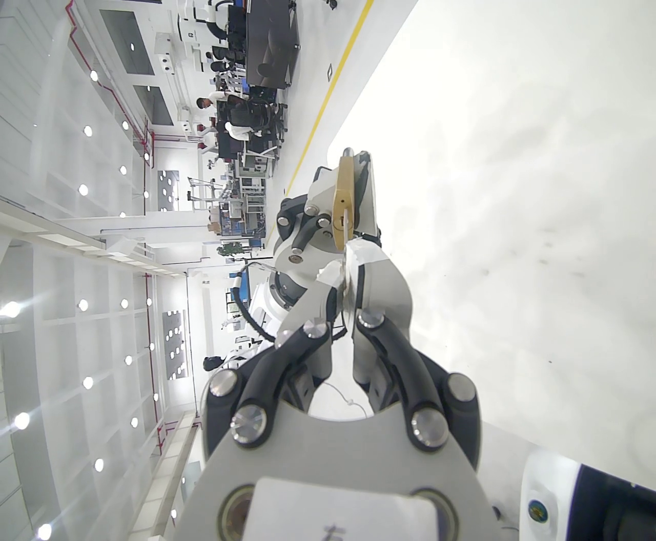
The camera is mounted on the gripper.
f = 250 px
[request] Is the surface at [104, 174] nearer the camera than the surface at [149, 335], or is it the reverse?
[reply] surface at [104, 174]
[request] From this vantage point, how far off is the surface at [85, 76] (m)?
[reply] 3.88
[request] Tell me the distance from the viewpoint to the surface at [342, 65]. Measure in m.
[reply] 2.05
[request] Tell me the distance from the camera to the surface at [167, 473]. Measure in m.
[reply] 4.93
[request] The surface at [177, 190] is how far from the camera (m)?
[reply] 6.14
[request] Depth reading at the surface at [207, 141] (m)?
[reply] 5.29
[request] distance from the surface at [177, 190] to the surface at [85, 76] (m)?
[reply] 2.79
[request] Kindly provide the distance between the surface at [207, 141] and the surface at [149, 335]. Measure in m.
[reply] 4.95
